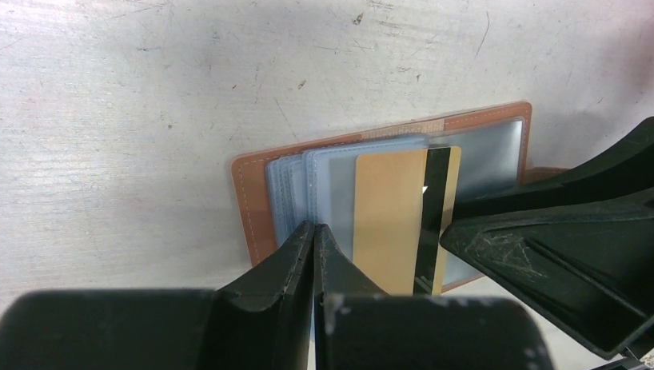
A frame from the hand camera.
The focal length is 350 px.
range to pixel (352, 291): 77 millimeters.
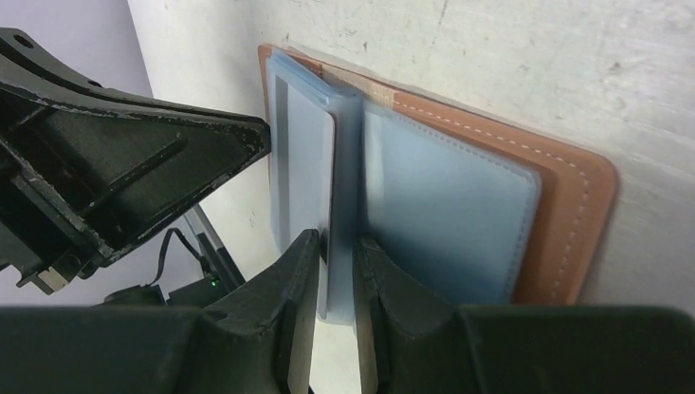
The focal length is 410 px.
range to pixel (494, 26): 84 millimeters.
